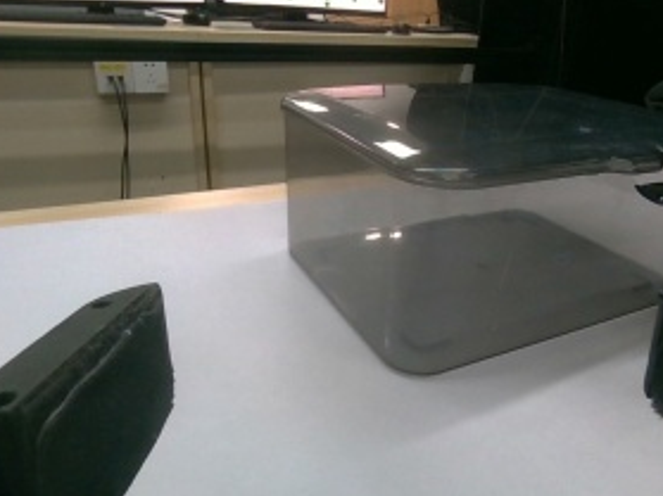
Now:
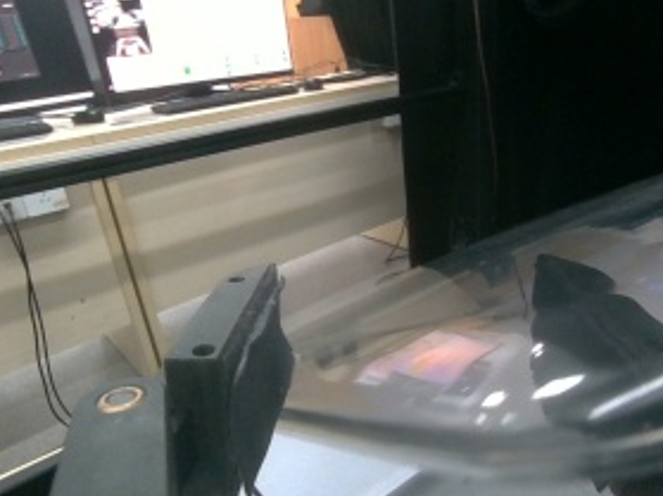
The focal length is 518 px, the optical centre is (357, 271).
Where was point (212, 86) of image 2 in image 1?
[309, 14]
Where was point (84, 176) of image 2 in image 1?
[187, 57]
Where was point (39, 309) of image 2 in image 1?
[129, 175]
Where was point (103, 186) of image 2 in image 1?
[199, 80]
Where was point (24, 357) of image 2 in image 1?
hidden
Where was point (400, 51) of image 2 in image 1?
[486, 10]
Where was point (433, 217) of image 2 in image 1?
hidden
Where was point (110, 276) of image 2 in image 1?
[189, 162]
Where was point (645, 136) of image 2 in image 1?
out of view
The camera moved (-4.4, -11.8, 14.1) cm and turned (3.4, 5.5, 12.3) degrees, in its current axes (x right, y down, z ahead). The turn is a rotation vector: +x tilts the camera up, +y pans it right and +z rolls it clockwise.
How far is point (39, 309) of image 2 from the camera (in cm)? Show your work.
Match in image 1: (129, 175)
Lens distortion: small
Without the rotation = (129, 175) rotated by (-3.4, -5.5, -12.3) degrees = (56, 260)
Shift in y = 260 - 309 = -49 px
Pixels from centre = 260 - 271 = -11 px
Depth = (focal length × move down - pixels from centre × move ahead) / shift = (518 × (-11.8) - (-11) × 14.1) / (-49) = (-6112.4 - (-155.1)) / (-49) = -5957.3 / (-49) = 121.6 cm
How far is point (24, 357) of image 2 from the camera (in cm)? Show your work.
Match in image 1: hidden, so can't triangulate
Depth ≈ 119.9 cm
